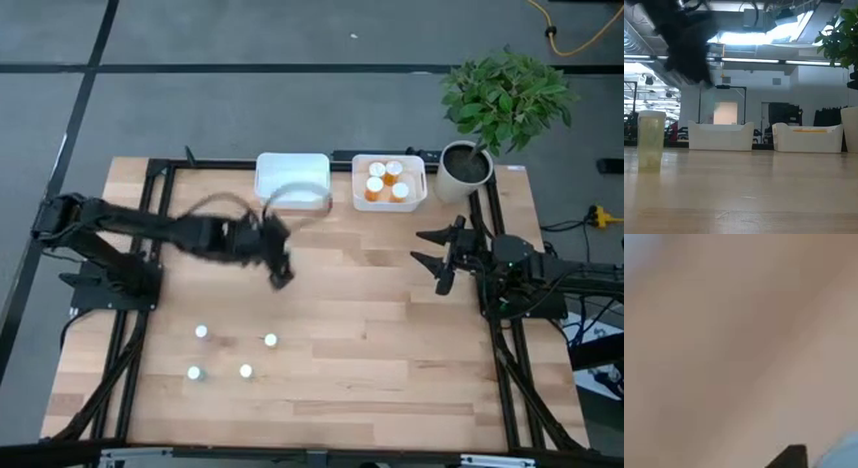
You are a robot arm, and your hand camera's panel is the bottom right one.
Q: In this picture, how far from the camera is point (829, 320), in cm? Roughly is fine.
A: I'd say 27 cm.
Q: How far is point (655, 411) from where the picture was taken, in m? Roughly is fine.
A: The camera is 0.27 m from point (655, 411).
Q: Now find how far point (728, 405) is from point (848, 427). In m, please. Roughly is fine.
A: ~0.07 m
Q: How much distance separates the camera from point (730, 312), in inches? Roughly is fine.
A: 11 in, roughly.
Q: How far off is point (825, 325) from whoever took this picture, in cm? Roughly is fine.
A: I'd estimate 27 cm.
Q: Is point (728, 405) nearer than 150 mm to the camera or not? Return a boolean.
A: false
